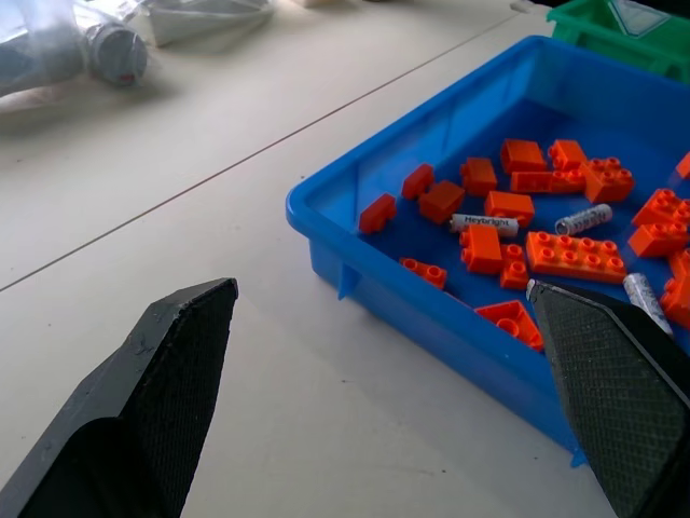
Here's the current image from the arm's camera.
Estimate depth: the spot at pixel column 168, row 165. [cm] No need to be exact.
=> 32 cm
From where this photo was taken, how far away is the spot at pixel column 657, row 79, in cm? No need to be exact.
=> 36 cm
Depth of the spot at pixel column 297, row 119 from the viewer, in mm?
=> 373 mm
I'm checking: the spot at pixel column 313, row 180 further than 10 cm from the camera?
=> Yes
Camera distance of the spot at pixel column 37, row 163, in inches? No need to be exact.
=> 12 in
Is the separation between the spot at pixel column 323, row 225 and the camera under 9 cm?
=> No
